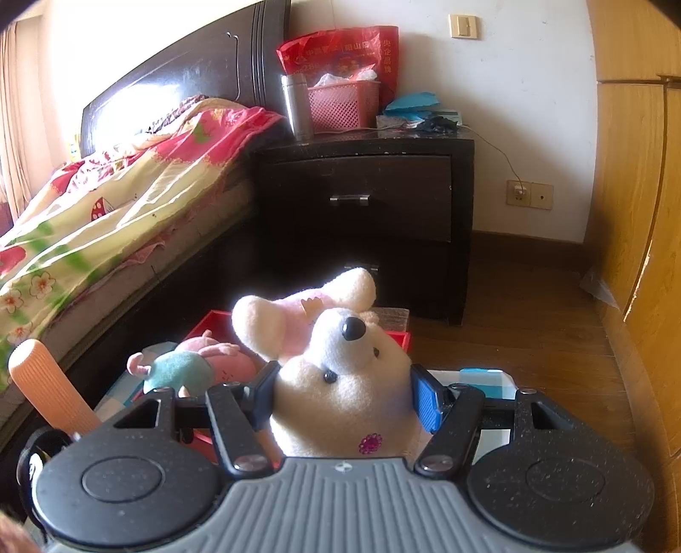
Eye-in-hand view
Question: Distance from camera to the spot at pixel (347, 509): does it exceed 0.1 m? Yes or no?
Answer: No

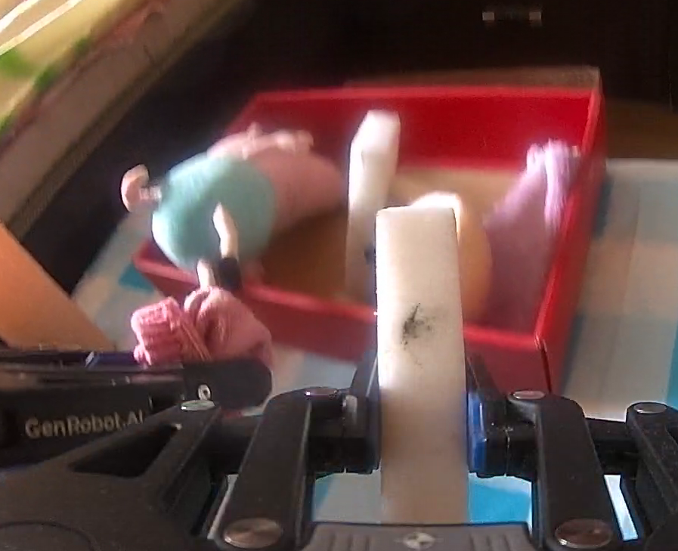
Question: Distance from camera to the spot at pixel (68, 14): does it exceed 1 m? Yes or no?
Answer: No

